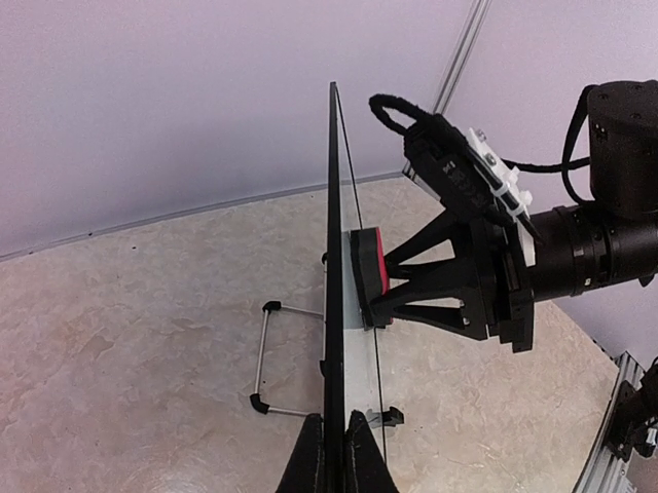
| distant one of the point at 475,80, the point at 191,263 | point at 475,80 |
| the point at 437,178 distance from viewpoint (cm) | 16.3 |
| distance between the point at 591,434 and the point at 574,473 (cm) | 9.7 |
| depth at the point at 53,63 (cm) | 31.2 |
| farther from lens, the point at 591,434 or the point at 574,473 | point at 591,434 |
| direct distance the point at 437,178–the point at 53,63 (cm) | 45.7 |
| the point at 436,341 distance from lens (cm) | 50.9 |
